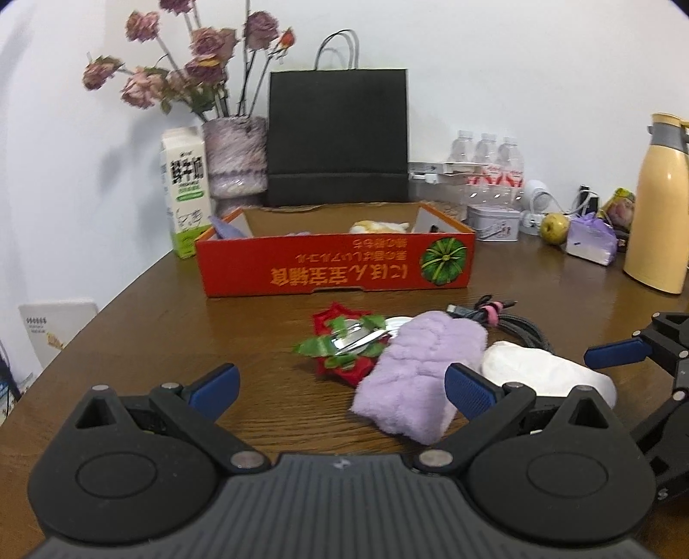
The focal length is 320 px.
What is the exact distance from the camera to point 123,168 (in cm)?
59.0

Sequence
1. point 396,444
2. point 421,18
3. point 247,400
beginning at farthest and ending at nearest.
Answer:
point 421,18 > point 247,400 > point 396,444

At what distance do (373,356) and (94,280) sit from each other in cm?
83.4

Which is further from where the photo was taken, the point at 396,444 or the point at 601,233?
the point at 601,233

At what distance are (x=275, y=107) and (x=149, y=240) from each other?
16.96 inches

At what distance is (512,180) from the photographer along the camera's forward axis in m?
0.63

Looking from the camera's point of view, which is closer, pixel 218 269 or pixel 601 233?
pixel 218 269

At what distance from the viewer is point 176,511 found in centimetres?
3.8

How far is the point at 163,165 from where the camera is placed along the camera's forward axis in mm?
465

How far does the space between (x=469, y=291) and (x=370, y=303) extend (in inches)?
5.09

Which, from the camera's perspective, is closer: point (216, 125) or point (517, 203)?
point (216, 125)

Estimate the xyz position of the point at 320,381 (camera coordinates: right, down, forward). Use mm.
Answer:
(-17, 74, 225)

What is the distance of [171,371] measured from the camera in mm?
230

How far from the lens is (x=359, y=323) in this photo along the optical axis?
22.7cm

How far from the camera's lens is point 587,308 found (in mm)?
318

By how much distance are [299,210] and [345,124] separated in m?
0.17

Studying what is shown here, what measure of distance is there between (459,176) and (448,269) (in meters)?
0.27

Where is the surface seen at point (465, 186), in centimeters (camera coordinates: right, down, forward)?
(23.1, -17.9, 57.0)

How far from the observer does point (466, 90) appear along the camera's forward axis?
23.59 inches

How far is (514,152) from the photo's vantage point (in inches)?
24.85

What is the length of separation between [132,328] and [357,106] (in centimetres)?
48.7

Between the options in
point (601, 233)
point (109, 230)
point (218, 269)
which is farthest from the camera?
point (109, 230)

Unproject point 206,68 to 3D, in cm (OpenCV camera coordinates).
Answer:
(-20.9, -32.4, 37.9)
